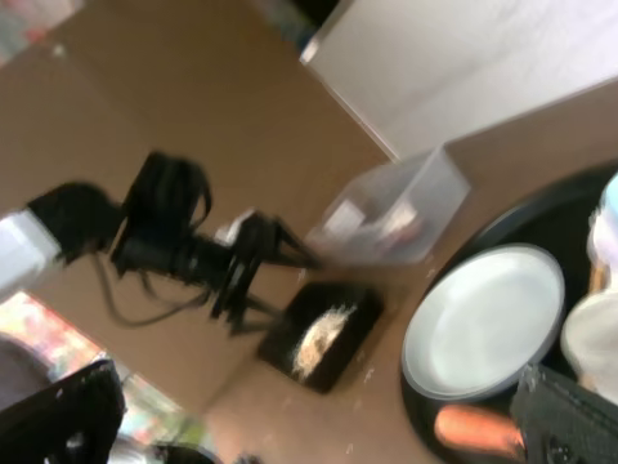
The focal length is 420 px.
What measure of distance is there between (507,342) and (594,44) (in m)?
0.471

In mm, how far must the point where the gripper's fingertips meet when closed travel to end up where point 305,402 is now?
554

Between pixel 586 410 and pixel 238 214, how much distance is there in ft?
3.198

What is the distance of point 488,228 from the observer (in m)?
0.531

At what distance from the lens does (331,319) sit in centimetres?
67.9

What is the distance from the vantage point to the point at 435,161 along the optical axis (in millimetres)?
664

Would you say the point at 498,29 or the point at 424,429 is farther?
the point at 498,29

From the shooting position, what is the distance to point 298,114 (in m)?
1.073

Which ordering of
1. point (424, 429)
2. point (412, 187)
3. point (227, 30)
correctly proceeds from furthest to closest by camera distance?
point (227, 30) > point (412, 187) > point (424, 429)

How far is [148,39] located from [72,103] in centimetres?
22.4

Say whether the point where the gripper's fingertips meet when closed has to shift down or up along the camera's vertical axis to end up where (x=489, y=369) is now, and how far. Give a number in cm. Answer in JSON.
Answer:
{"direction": "down", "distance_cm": 9.4}

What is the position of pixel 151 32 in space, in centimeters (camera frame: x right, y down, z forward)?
(-36.3, -45.9, 96.3)

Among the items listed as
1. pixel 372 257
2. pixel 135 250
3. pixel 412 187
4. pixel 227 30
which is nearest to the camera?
pixel 135 250

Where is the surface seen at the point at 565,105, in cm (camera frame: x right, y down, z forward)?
(40.8, -20.2, 64.9)

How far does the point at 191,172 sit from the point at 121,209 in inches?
3.34

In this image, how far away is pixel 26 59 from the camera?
2.942 feet

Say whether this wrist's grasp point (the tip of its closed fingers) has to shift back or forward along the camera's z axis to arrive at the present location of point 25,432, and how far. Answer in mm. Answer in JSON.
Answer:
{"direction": "back", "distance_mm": 30}

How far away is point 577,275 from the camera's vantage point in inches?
15.27

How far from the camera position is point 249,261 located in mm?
437

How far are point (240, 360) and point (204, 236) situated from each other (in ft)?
1.947

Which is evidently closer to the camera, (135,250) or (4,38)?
(135,250)

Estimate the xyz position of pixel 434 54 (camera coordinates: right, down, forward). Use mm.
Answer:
(241, -340, 793)

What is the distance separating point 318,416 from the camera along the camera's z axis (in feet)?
1.815

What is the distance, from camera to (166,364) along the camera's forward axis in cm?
95.7

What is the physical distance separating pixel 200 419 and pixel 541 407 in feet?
2.994

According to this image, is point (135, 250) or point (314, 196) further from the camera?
point (314, 196)

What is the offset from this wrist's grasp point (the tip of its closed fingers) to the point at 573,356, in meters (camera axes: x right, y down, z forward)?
(0.157, 0.040, 0.151)
